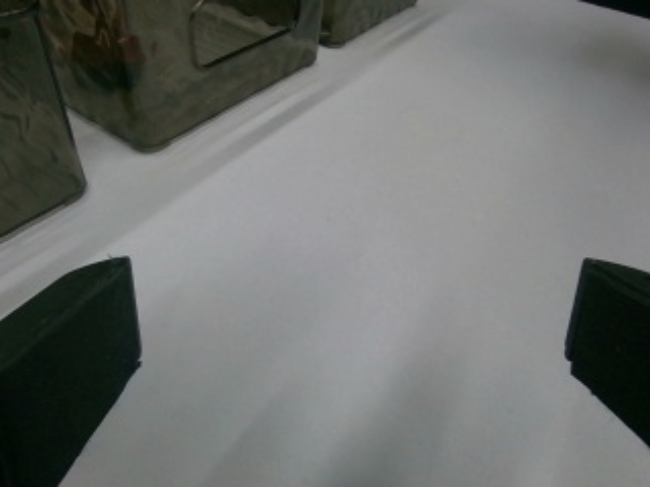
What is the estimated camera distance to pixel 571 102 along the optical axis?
1.026 ft

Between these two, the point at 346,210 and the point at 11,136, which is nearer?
the point at 11,136

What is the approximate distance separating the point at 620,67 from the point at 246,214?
1.143 ft

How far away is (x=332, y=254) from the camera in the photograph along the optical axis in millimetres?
185

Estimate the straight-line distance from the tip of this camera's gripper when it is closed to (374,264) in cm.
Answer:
7.3

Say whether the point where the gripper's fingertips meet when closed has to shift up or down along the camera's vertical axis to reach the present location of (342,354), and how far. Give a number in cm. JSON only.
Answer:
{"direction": "down", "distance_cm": 3.1}

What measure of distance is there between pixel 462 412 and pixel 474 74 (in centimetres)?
26.0

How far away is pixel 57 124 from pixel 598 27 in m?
0.47

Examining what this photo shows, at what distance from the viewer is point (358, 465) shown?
13.0cm

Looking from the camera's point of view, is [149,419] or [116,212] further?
[116,212]

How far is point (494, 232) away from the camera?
20.9cm

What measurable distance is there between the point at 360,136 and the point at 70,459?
8.39 inches

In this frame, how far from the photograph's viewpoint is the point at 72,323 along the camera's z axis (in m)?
0.06

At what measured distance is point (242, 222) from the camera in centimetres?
19.1

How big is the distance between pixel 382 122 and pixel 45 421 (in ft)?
0.77

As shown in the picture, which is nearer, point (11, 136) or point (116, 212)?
point (11, 136)

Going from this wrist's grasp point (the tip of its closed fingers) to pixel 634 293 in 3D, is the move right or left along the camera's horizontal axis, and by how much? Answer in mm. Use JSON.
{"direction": "right", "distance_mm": 44}

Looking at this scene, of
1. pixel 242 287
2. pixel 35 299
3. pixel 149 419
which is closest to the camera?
pixel 35 299

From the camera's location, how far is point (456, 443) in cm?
13.9

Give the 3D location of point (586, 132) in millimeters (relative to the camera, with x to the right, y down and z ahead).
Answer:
(167, -71, 286)

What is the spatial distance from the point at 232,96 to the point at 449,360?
6.91 inches

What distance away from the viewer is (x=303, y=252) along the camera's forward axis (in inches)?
7.25

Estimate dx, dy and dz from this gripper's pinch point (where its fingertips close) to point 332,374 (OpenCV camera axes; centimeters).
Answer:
(-0.4, 3.7, 3.5)

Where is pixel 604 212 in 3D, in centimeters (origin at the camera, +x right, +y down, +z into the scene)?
(14.5, -1.6, 23.1)

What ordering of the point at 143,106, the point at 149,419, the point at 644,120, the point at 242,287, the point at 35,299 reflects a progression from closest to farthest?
the point at 35,299, the point at 149,419, the point at 242,287, the point at 143,106, the point at 644,120

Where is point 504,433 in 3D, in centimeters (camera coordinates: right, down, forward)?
(5.8, 6.2, 14.4)

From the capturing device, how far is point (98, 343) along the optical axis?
0.233 feet
